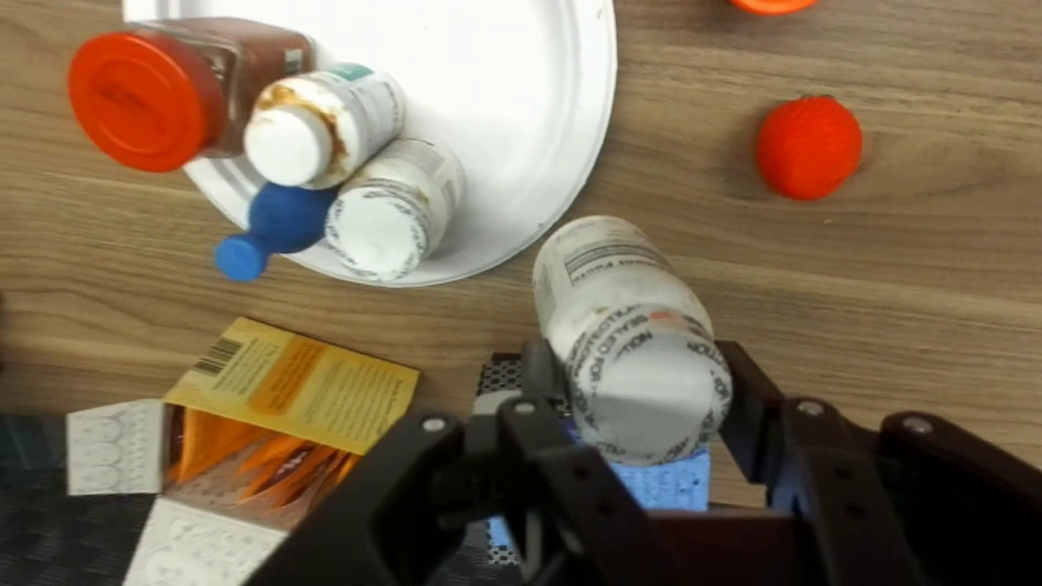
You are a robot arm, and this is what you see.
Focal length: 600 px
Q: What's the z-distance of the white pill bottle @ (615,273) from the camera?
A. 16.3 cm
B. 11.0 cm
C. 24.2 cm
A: A.
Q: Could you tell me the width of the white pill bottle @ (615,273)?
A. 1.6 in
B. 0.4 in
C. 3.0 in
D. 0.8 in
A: A.
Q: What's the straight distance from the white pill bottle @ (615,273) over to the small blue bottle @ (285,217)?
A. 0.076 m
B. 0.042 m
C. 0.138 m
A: C.
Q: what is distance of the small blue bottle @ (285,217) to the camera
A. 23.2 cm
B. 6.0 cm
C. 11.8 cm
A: A.
